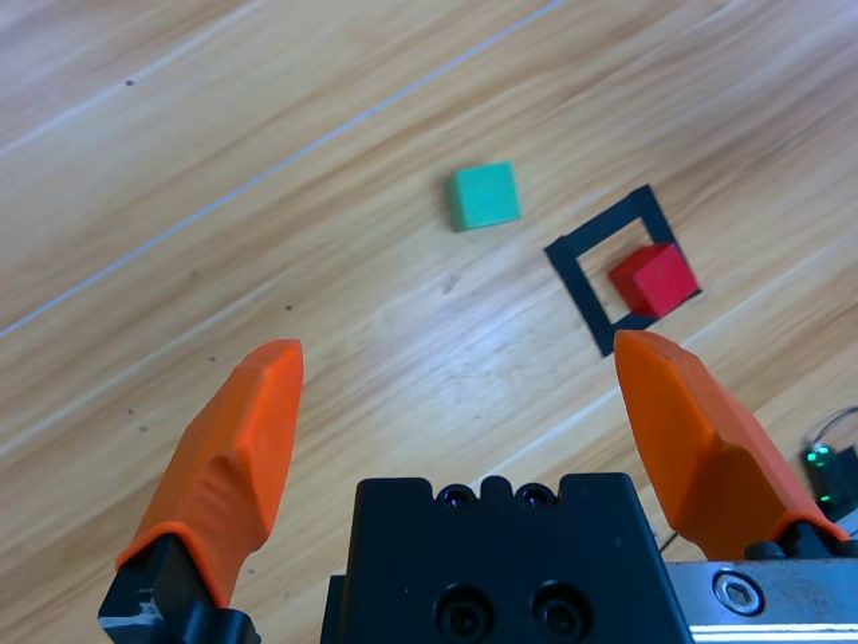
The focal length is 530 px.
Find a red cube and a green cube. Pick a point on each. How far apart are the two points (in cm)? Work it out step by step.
Red cube: pixel (653, 278), depth ~ 38.5 cm
Green cube: pixel (480, 193), depth ~ 36.0 cm
Gap across the image ~ 14.0 cm
Depth gap = 38.5 - 36.0 = 2.5 cm
Total distance = sqrt(gap across the image**2 + depth gap**2) = sqrt(14.0**2 + 2.5**2) = 14.2 cm
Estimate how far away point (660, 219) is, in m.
0.424
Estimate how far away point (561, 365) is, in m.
0.425
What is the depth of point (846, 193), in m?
0.447
